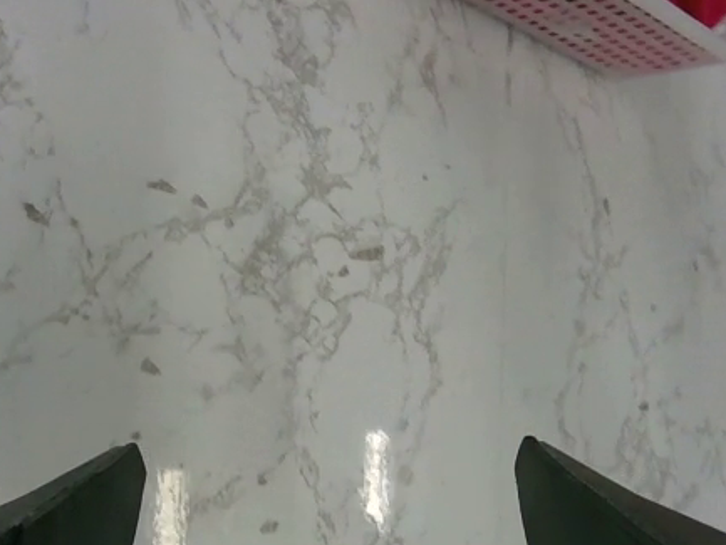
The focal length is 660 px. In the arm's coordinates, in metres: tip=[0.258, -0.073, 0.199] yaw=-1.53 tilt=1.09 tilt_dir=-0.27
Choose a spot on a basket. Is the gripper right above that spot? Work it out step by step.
Basket: pixel (597, 15)
Spot straight below the gripper: (125, 454)
Offset right in the picture ≈ 0.276 m
Offset up in the picture ≈ 0.284 m
Picture right, in the arm's axes = (cos(yaw), sin(yaw)) = (cos(-1.53), sin(-1.53)) = (0.041, -0.999)
Picture up, in the arm's axes = (-sin(yaw), cos(yaw)) = (0.999, 0.041)
Move = offset right * picture right + offset up * picture up = 0.276 * (0.041, -0.999) + 0.284 * (0.999, 0.041) = (0.295, -0.264) m
New position = tip + move = (0.258, -0.073) + (0.295, -0.264) = (0.553, -0.337) m
Distance to move = sqrt(0.295^2 + (-0.264)^2) = 0.396 m
Lined up (within 0.02 m)? 0.396 >= 0.02, so no
